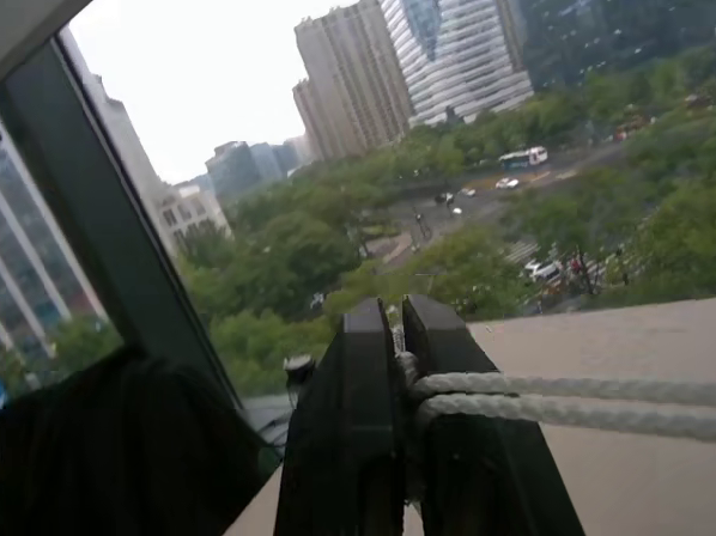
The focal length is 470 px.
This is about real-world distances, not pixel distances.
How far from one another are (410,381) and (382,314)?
0.057 feet

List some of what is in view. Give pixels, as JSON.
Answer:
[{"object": "doubled white twisted cord", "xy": [568, 401]}]

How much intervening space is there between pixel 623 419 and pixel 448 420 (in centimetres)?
2.8

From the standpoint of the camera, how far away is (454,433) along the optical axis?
0.06 meters

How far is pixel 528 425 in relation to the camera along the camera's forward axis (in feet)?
0.20

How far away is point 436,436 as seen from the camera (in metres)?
0.06

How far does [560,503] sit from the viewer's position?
2.25 inches

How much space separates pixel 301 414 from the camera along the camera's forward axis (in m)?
0.07

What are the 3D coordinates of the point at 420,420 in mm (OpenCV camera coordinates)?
(9, 22, 67)

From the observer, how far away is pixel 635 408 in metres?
0.07

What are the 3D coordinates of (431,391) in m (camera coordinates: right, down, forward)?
(0.011, 0.018, 0.068)

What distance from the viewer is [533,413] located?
0.202ft

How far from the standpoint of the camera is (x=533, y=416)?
0.199ft
